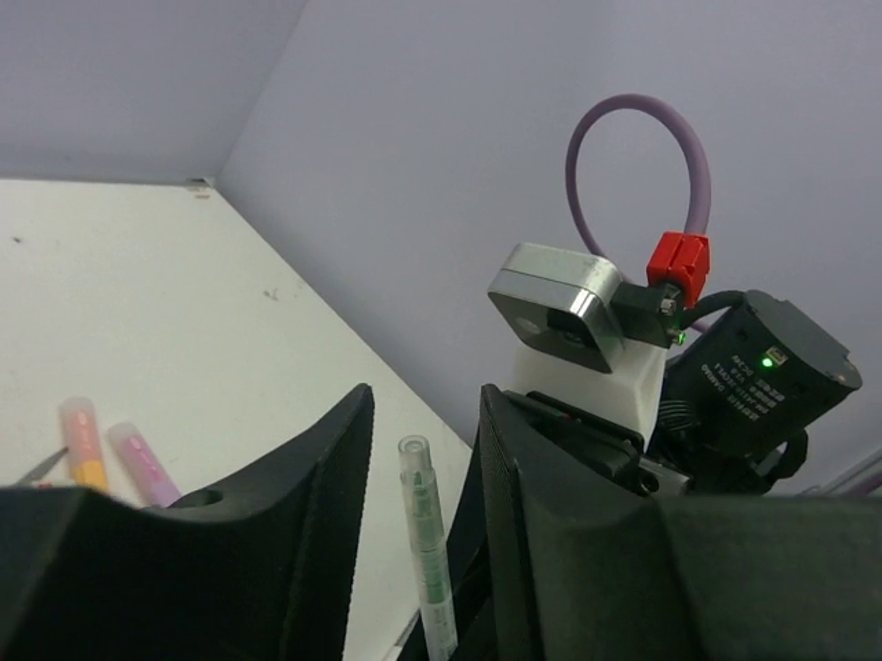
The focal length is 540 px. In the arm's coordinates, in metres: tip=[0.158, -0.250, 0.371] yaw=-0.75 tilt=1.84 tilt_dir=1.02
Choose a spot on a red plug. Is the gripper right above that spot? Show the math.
Red plug: pixel (678, 266)
Spot straight below the gripper: below the picture
Offset right in the picture ≈ 0.047 m
Offset up in the picture ≈ 0.039 m
Picture right, in the arm's axes = (cos(yaw), sin(yaw)) = (cos(-0.75), sin(-0.75)) = (0.732, -0.682)
Picture up, in the arm's axes = (-sin(yaw), cos(yaw)) = (0.682, 0.732)
Move = offset right · picture right + offset up · picture up = 0.047 · (0.732, -0.682) + 0.039 · (0.682, 0.732) = (0.061, -0.004) m
Target = tip + move = (0.158, -0.250) + (0.061, -0.004) = (0.219, -0.254) m
Length of the move = √(0.061² + (-0.004)²) = 0.061 m
Lined up (within 0.02 m)? 0.061 ≥ 0.02, so no
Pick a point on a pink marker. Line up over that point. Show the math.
Pink marker: pixel (142, 467)
Spot straight below the gripper: below the picture
Offset right in the picture ≈ -0.074 m
Offset up in the picture ≈ 0.240 m
Picture right, in the arm's axes = (cos(yaw), sin(yaw)) = (cos(-0.75), sin(-0.75)) = (0.732, -0.682)
Picture up, in the arm's axes = (-sin(yaw), cos(yaw)) = (0.682, 0.732)
Move = offset right · picture right + offset up · picture up = -0.074 · (0.732, -0.682) + 0.240 · (0.682, 0.732) = (0.110, 0.226) m
Target = tip + move = (0.158, -0.250) + (0.110, 0.226) = (0.268, -0.024) m
Length of the move = √(0.110² + 0.226²) = 0.251 m
Already lined up (within 0.02 m)? 0.251 ≥ 0.02, so no
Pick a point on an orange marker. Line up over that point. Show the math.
Orange marker: pixel (83, 444)
Spot straight below the gripper: below the picture
Offset right in the picture ≈ -0.124 m
Offset up in the picture ≈ 0.237 m
Picture right, in the arm's axes = (cos(yaw), sin(yaw)) = (cos(-0.75), sin(-0.75)) = (0.732, -0.682)
Picture up, in the arm's axes = (-sin(yaw), cos(yaw)) = (0.682, 0.732)
Move = offset right · picture right + offset up · picture up = -0.124 · (0.732, -0.682) + 0.237 · (0.682, 0.732) = (0.071, 0.258) m
Target = tip + move = (0.158, -0.250) + (0.071, 0.258) = (0.229, 0.008) m
Length of the move = √(0.071² + 0.258²) = 0.268 m
Already lined up (within 0.02 m)? 0.268 ≥ 0.02, so no
